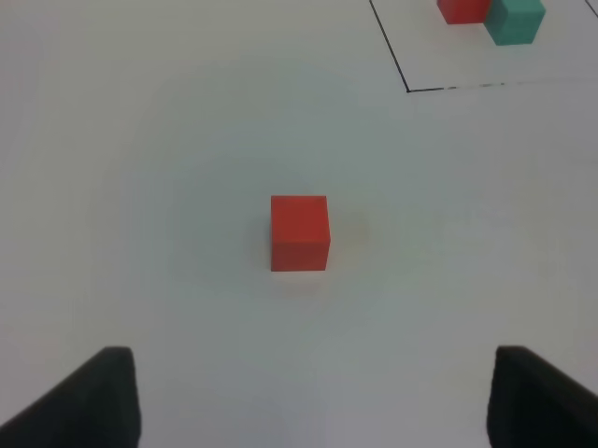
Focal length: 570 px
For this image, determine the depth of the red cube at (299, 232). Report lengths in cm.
35.6
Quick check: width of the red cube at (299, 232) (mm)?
37
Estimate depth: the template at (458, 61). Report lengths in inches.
20.3
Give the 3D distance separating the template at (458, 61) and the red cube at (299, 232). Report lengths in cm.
26.2
